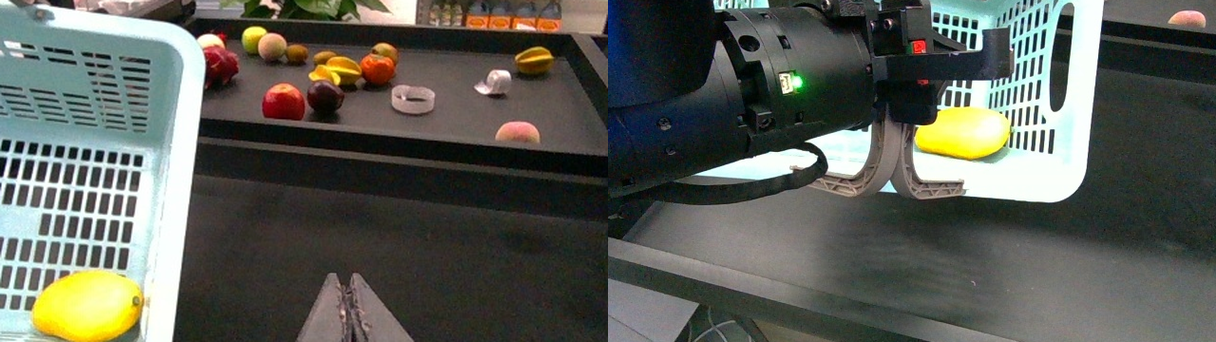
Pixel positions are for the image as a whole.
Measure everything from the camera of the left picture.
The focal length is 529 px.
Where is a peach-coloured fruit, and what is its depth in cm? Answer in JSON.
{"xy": [518, 130], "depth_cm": 102.1}
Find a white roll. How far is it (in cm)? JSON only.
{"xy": [411, 98], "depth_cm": 123.4}
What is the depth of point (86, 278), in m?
0.466
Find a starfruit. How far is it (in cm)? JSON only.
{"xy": [534, 59], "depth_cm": 135.7}
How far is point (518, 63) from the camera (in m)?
1.368
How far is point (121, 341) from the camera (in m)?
0.474
